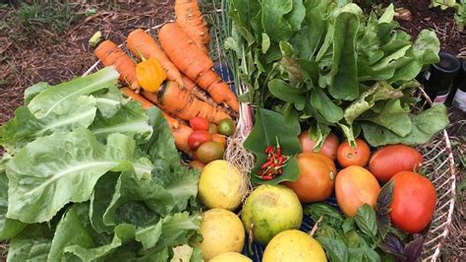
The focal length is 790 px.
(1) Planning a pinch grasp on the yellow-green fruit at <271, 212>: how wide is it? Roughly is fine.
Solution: 7 centimetres
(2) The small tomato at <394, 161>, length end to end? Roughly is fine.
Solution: 7 centimetres
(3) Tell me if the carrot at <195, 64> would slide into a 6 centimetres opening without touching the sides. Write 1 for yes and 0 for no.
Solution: 1
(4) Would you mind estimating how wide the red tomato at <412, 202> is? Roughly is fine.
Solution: 5 centimetres
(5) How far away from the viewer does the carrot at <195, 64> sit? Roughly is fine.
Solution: 113 centimetres
